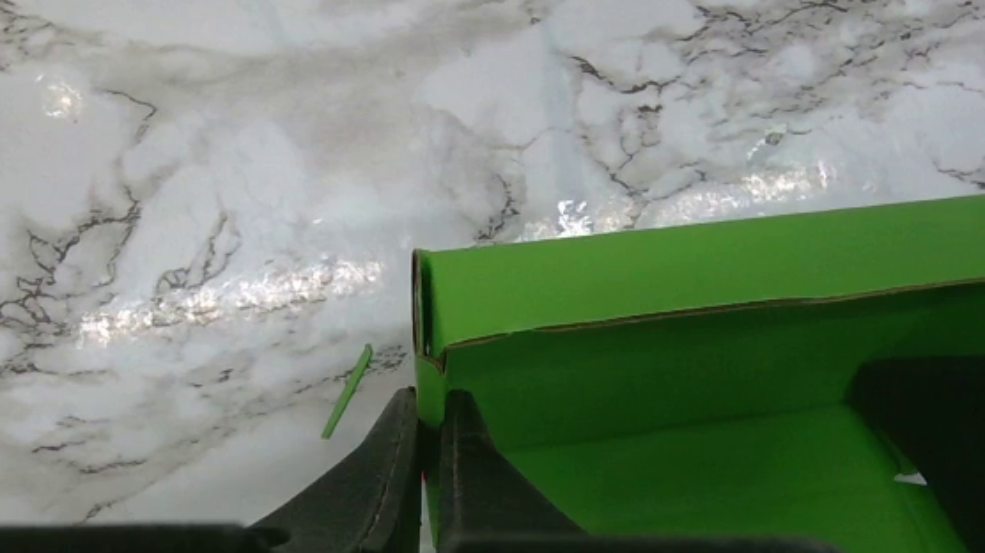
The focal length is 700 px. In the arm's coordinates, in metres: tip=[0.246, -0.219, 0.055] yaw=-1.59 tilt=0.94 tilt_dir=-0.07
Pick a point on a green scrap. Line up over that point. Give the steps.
Green scrap: pixel (367, 350)
Where the gripper would land: (431, 400)
Gap right in the picture ≈ -0.017 m
Gap up in the picture ≈ 0.014 m
Picture right, in the arm's axes = (cos(yaw), sin(yaw)) = (cos(-1.59), sin(-1.59)) = (-0.019, -1.000)
Picture up, in the arm's axes = (-sin(yaw), cos(yaw)) = (1.000, -0.019)
Move = gap right × picture right + gap up × picture up = -0.017 × (-0.019, -1.000) + 0.014 × (1.000, -0.019) = (0.014, 0.017) m
Target = tip + move = (0.246, -0.219) + (0.014, 0.017) = (0.260, -0.202) m
Length of the move = √(0.014² + 0.017²) = 0.022 m
Lined up before moving (within 0.02 m)? 0.022 ≥ 0.02, so no
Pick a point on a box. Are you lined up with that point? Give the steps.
Box: pixel (659, 374)
Where the gripper would land: (431, 400)
Gap right in the picture ≈ 0.054 m
Gap up in the picture ≈ 0.007 m
Picture right, in the arm's axes = (cos(yaw), sin(yaw)) = (cos(-1.59), sin(-1.59)) = (-0.019, -1.000)
Picture up, in the arm's axes = (-sin(yaw), cos(yaw)) = (1.000, -0.019)
Move = gap right × picture right + gap up × picture up = 0.054 × (-0.019, -1.000) + 0.007 × (1.000, -0.019) = (0.006, -0.054) m
Target = tip + move = (0.246, -0.219) + (0.006, -0.054) = (0.252, -0.273) m
Length of the move = √(0.006² + (-0.054)²) = 0.054 m
Lined up (within 0.02 m)? 0.054 ≥ 0.02, so no
